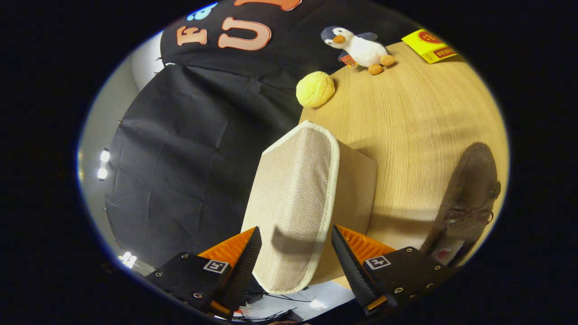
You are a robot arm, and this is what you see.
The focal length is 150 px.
Let me know the depth of the wooden table located at (406, 117).
(1) 21.3 cm
(2) 5.5 cm
(3) 8.6 cm
(4) 13.5 cm
Answer: 1
I'd like to know the distance between the yellow bun-shaped toy located at (315, 89) and the wooden table located at (406, 117).
(1) 51.7 cm
(2) 14.3 cm
(3) 33.7 cm
(4) 22.0 cm
Answer: 3
How far away from the viewer does the yellow bun-shaped toy located at (315, 89) sit?
(1) 75.2 cm
(2) 44.1 cm
(3) 128.3 cm
Answer: 2
distance the beige fabric storage box located at (354, 189) and the spot at (356, 194)
Answer in cm.
Answer: 0.9 cm
depth of the beige fabric storage box located at (354, 189)
(1) 11.8 cm
(2) 4.3 cm
(3) 7.1 cm
(4) 19.7 cm
Answer: 4
What is the depth value of the spot at (196, 215)?
(1) 75.3 cm
(2) 122.0 cm
(3) 28.7 cm
(4) 46.5 cm
Answer: 1
does the spot at (330, 62) sit further than 29 cm away from the lens
(1) No
(2) Yes
Answer: 2
depth of the spot at (356, 194)
(1) 71.8 cm
(2) 19.8 cm
(3) 30.4 cm
(4) 46.7 cm
Answer: 2
